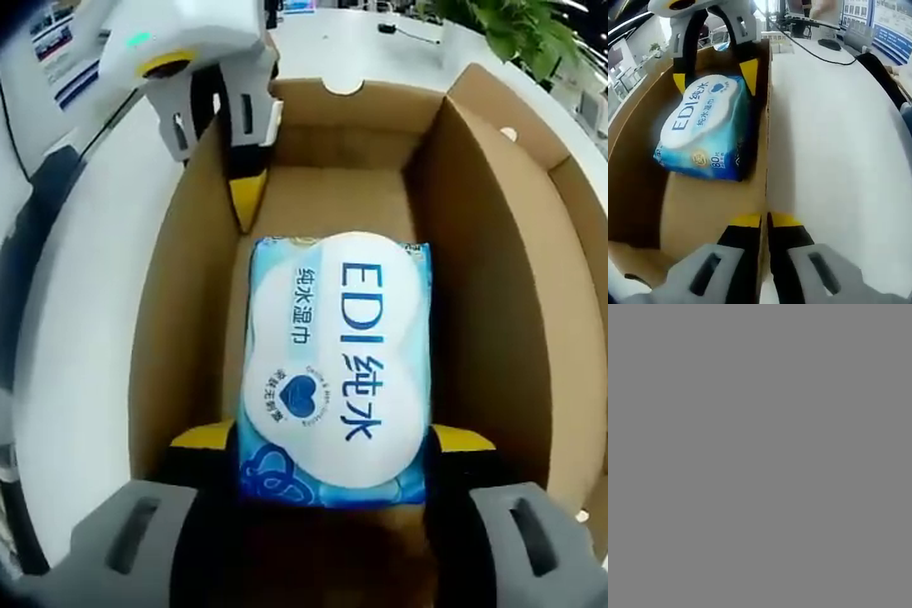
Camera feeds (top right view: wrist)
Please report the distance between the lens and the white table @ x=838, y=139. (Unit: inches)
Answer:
6.1 in.
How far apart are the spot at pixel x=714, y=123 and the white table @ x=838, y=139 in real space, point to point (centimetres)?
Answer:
15.1 cm.
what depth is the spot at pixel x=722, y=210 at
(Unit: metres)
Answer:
0.124 m.
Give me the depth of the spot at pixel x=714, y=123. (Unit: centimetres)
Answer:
10.1 cm.
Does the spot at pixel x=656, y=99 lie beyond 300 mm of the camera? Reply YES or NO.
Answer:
NO.
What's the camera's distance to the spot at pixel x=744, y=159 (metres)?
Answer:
0.131 m.
